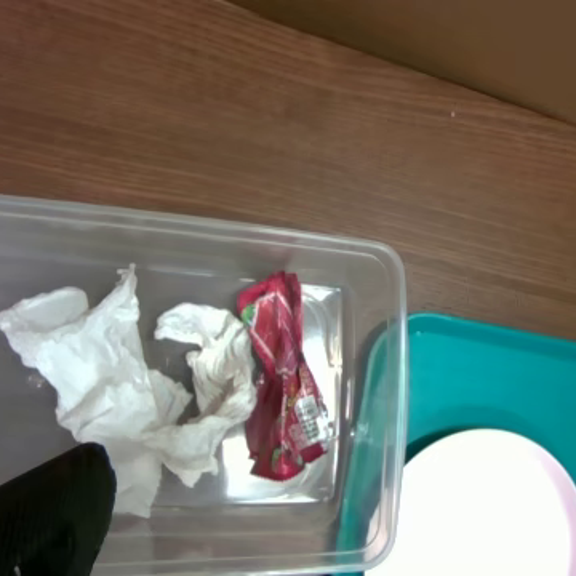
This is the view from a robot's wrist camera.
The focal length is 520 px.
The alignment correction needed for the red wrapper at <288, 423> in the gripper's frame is 2 inches to the left and 6 inches down.
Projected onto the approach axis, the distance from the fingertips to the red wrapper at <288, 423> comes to 8 inches.
